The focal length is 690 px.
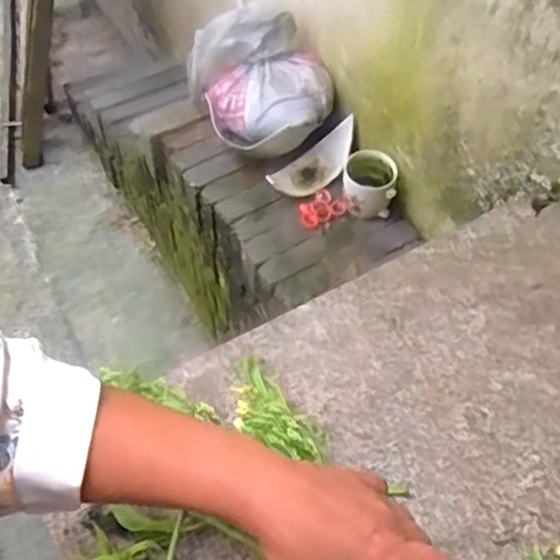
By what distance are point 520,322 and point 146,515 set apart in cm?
38.9

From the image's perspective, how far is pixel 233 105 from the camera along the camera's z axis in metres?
1.10

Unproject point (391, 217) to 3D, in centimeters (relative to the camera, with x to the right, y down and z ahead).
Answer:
(17.4, -9.8, 107.8)

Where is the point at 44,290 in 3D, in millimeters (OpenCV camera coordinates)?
(-538, 25, 1571)

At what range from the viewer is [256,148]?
3.444ft

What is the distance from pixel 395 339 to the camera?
652 mm

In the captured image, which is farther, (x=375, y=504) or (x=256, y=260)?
(x=256, y=260)

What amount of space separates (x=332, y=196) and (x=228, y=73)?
0.852 feet

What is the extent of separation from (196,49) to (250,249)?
345mm

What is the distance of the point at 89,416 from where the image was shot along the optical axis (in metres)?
0.37

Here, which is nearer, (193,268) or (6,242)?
(193,268)

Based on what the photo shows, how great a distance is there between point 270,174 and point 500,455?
2.020ft

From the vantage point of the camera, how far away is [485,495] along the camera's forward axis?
1.875 feet

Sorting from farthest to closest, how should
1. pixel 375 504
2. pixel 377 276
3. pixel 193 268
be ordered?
pixel 193 268 > pixel 377 276 > pixel 375 504

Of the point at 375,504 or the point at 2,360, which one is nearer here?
the point at 2,360

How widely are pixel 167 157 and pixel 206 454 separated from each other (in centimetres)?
87.1

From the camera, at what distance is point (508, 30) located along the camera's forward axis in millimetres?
744

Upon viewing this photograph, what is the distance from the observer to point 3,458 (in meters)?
0.35

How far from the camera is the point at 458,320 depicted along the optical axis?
2.195 ft

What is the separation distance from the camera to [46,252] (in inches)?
63.60

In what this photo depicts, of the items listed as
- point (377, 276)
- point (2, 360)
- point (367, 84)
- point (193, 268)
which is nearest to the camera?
point (2, 360)

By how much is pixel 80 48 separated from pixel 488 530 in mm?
1975

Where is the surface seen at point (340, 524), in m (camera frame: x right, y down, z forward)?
(0.033, 0.134, 0.383)
